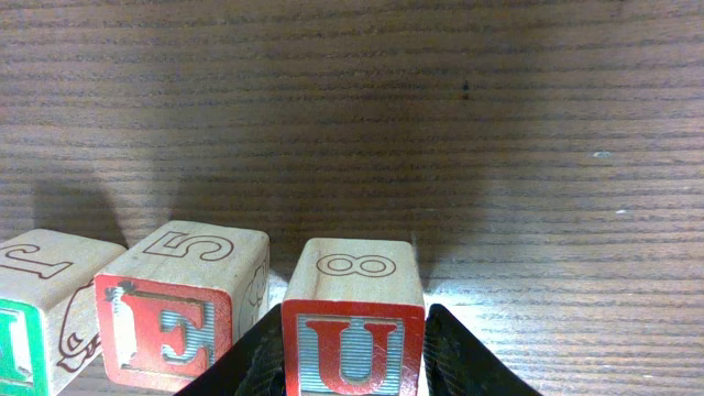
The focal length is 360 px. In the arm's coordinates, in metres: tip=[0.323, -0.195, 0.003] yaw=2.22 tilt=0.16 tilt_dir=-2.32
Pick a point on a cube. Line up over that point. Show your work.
Cube: at (353, 309)
Spot straight below the gripper: (351, 324)
Offset right in the image ≈ 0.001 m
Offset up in the image ≈ 0.017 m
Image right, in the arm's axes = (cos(yaw), sin(yaw)) = (cos(2.22), sin(2.22)) = (-0.605, 0.797)
Image up, in the arm's axes = (-sin(yaw), cos(yaw)) = (-0.797, -0.605)
Move = offset right × image right + offset up × image up = 0.001 × (-0.605, 0.797) + 0.017 × (-0.797, -0.605) = (-0.014, -0.009) m
New position = tip + move = (0.323, -0.195) + (-0.014, -0.009) = (0.309, -0.204) m
Distance to move = √((-0.014)² + (-0.009)²) = 0.017 m
Lined up already (within 0.02 m)? 0.017 < 0.02, so yes
